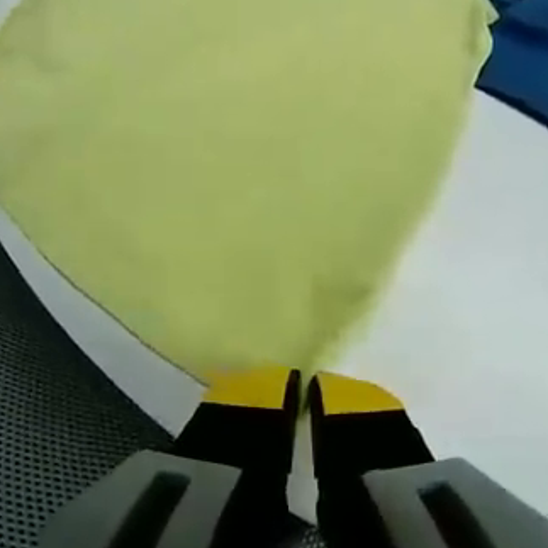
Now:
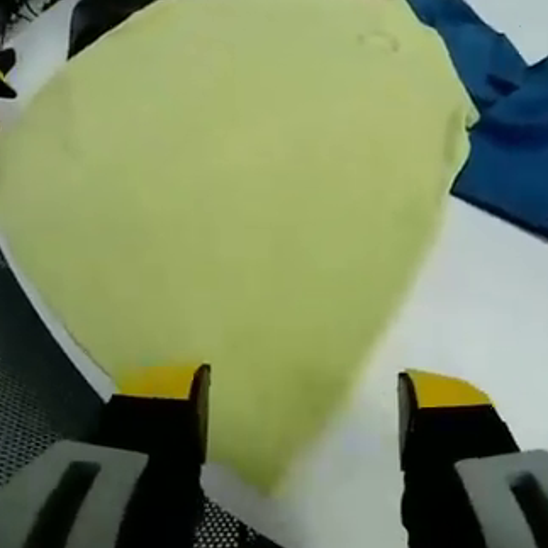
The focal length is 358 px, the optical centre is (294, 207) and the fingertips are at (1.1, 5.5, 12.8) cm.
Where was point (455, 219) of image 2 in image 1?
[481, 113]
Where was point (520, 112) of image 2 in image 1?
[539, 15]
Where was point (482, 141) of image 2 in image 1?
[504, 38]
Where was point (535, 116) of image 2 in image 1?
out of view
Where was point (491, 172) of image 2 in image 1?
[515, 69]
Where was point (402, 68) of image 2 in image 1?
out of view
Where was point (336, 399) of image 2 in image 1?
[358, 312]
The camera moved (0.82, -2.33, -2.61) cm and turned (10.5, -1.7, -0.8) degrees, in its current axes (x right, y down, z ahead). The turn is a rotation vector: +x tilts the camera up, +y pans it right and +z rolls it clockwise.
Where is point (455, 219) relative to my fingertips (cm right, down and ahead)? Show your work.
In image 1: (481, 113)
Lens distortion: too large to triangulate
Estimated depth ~ 18.5 cm
Right of the camera ~ 8.9 cm
Down from the camera ~ 0.7 cm
Offset = (right, down, depth) - fingertips = (8.9, 0.7, 18.5) - (1.1, 5.5, 12.8) = (7.8, -4.8, 5.7) cm
Between the fingers? no
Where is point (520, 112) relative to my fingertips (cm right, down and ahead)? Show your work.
In image 1: (539, 15)
Lens distortion: too large to triangulate
Estimated depth ~ 21.2 cm
Right of the camera ~ 16.0 cm
Down from the camera ~ -6.8 cm
Offset = (right, down, depth) - fingertips = (16.0, -6.8, 21.2) - (1.1, 5.5, 12.8) = (14.9, -12.3, 8.4) cm
Between the fingers? no
